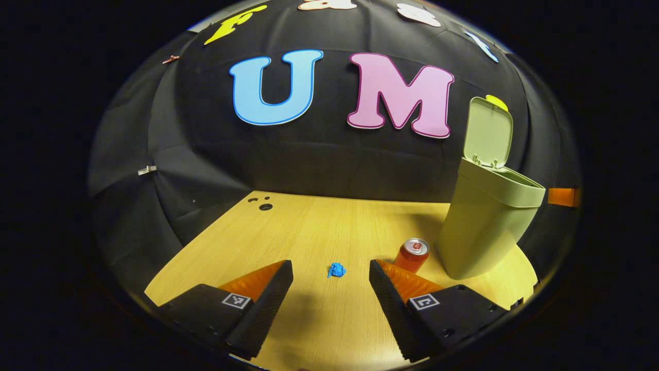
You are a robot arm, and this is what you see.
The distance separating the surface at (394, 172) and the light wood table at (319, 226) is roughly 13.3in.
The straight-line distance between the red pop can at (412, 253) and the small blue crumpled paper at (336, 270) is 6.4in.
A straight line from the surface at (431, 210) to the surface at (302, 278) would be 23.6in long.
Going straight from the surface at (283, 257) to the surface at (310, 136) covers 16.5in.
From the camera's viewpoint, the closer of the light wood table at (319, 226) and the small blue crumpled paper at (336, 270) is the small blue crumpled paper.
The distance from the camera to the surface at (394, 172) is 22.1in.
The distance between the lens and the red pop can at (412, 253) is 10.1in.
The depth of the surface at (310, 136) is 20.2in.
